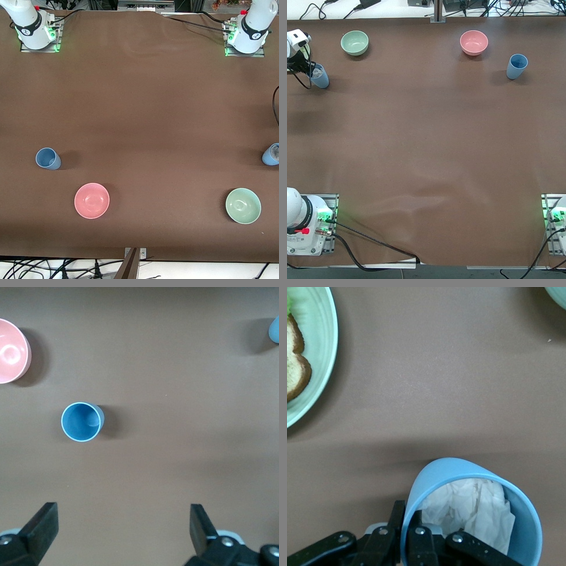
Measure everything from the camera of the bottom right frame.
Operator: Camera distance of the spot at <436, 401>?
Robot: around 222 millimeters
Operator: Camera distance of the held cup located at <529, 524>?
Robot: around 135 millimeters
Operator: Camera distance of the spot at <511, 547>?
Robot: around 147 millimeters
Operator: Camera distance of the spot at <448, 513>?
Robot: around 157 millimeters
